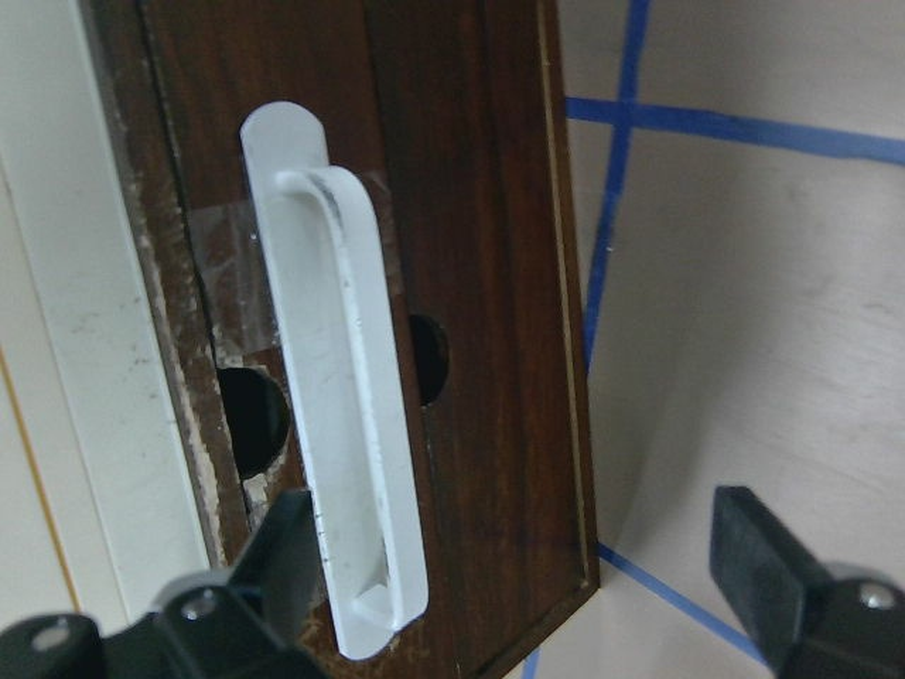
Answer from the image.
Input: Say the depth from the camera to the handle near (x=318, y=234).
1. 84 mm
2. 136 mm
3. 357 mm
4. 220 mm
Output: 4.
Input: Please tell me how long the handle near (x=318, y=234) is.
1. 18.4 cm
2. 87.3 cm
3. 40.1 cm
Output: 1.
